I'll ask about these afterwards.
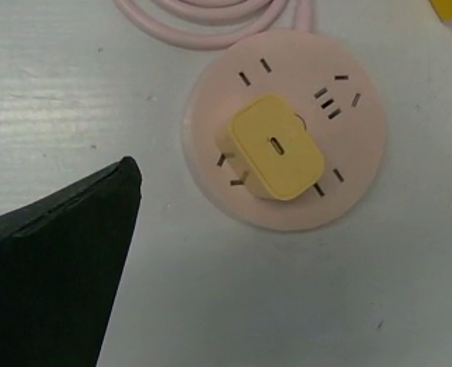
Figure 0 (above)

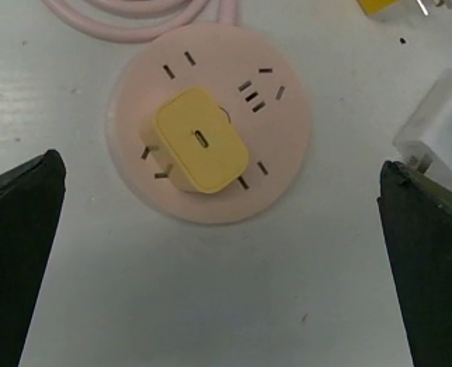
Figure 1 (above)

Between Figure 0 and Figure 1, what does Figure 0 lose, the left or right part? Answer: right
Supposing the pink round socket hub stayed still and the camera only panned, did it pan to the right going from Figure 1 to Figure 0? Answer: no
